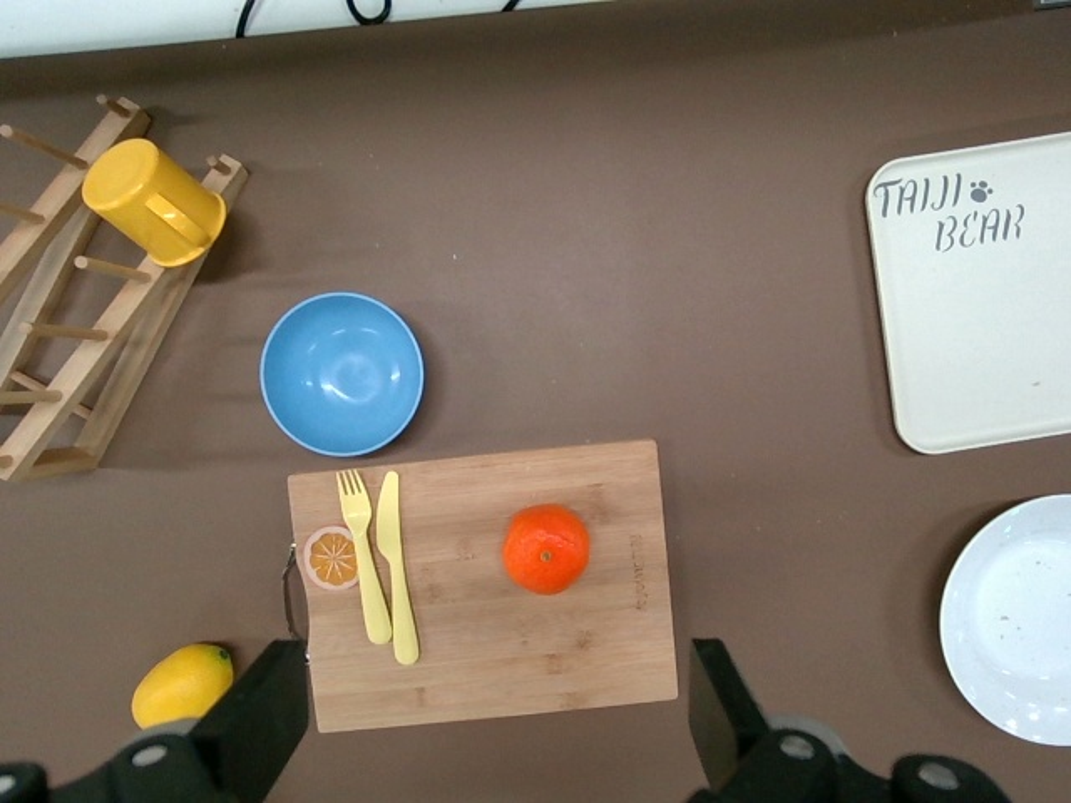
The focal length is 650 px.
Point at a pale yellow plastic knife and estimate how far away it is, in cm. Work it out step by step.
Position in the image: (389, 519)
Edges: (383, 482), (406, 663)
Size in the image = sqrt((406 - 383)^2 + (663 - 482)^2) = 182 px
Real size ≈ 16.4 cm
Distance from the camera = focal length * real size / size in the image = 650 * 16.4 / 182 = 58.6 cm
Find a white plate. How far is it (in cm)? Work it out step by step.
Position in the image: (1006, 606)
Edges: (1005, 512), (1005, 730)
Size in the image = 730 - 512 = 218 px
Real size ≈ 19.8 cm
Distance from the camera = focal length * real size / size in the image = 650 * 19.8 / 218 = 59.0 cm
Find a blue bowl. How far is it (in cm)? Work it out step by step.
Position in the image: (340, 360)
Edges: (260, 374), (422, 374)
Size in the image = 422 - 260 = 162 px
Real size ≈ 13.2 cm
Distance from the camera = focal length * real size / size in the image = 650 * 13.2 / 162 = 53.0 cm
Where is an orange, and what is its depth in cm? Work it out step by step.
Position in the image: (548, 542)
Edges: (546, 504), (546, 593)
Size in the image = 593 - 504 = 89 px
Real size ≈ 7.2 cm
Distance from the camera = focal length * real size / size in the image = 650 * 7.2 / 89 = 52.6 cm
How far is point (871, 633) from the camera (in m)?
0.596
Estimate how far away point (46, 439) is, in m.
0.509
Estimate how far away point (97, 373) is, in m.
0.525
